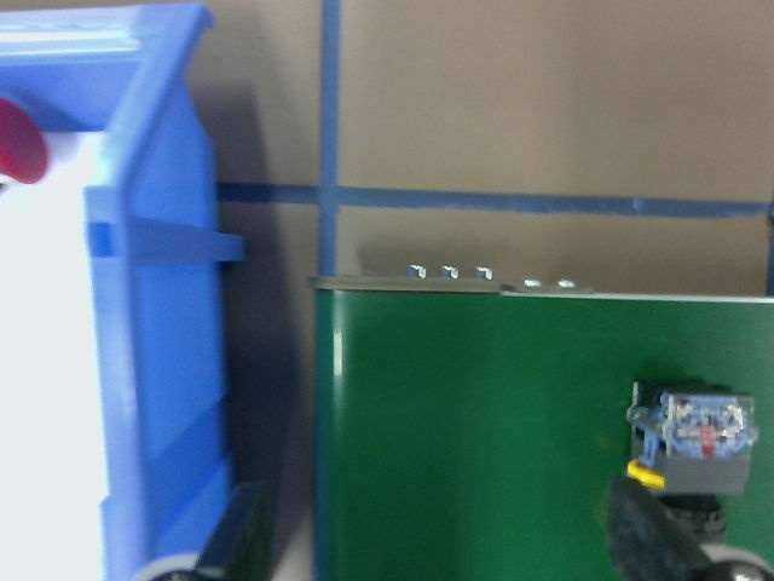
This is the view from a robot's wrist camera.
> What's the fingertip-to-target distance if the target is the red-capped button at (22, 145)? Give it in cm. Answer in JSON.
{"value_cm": 22.9}
